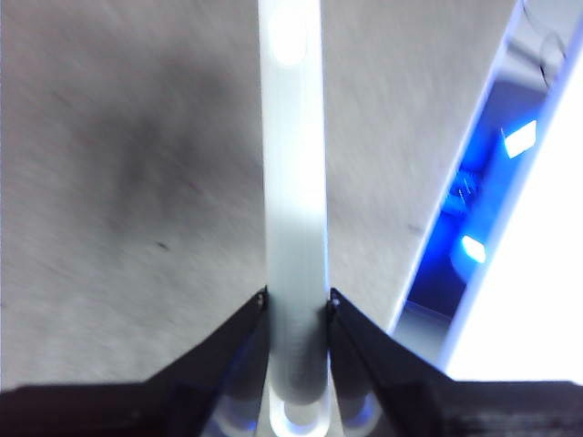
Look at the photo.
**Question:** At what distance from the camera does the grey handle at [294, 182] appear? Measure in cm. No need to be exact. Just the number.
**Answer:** 11

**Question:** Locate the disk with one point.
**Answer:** Not found

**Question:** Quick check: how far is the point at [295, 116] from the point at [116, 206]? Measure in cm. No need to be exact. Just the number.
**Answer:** 19

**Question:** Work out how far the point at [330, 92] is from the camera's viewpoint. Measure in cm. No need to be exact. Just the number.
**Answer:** 25

